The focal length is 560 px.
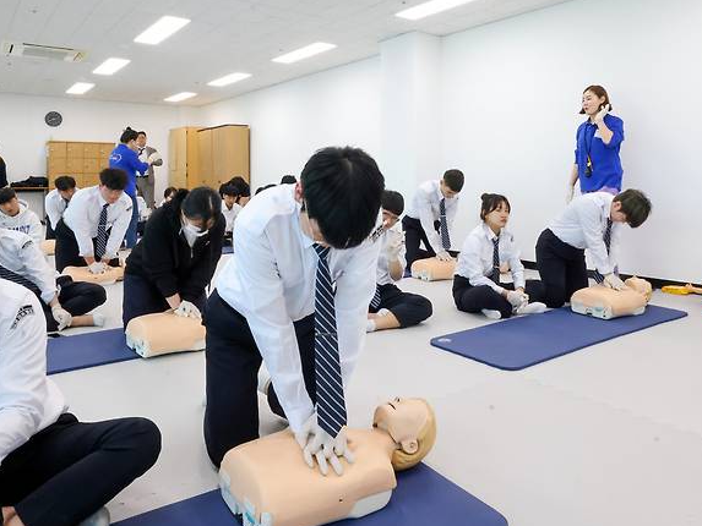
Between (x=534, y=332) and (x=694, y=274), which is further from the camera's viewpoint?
(x=694, y=274)

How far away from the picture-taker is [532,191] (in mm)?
5762

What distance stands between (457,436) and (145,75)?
892 cm

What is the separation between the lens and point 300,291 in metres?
1.65

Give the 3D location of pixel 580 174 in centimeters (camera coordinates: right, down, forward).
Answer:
(204, -79, 495)

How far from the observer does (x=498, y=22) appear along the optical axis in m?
5.96

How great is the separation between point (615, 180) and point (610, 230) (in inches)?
45.0

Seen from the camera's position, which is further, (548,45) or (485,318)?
(548,45)

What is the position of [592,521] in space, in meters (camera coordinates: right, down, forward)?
(0.68, 0.73, 1.56)

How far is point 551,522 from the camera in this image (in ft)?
5.10

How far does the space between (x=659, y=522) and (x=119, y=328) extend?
3040 millimetres

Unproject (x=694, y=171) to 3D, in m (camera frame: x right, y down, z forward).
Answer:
(2.81, -0.75, 4.53)

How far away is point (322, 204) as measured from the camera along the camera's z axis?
3.91 feet

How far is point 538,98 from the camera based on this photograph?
5616mm

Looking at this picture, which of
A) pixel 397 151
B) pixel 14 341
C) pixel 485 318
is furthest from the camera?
pixel 397 151

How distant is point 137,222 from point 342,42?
11.2 ft

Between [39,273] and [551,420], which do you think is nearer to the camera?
[551,420]

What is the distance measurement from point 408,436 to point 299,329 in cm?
47

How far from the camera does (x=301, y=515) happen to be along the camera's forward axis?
1414mm

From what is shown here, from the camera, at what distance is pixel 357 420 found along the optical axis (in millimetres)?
2198

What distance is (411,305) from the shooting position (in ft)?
11.6

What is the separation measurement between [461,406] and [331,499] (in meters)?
1.04

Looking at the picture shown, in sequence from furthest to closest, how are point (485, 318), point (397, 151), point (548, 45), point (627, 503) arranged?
point (397, 151) > point (548, 45) > point (485, 318) > point (627, 503)
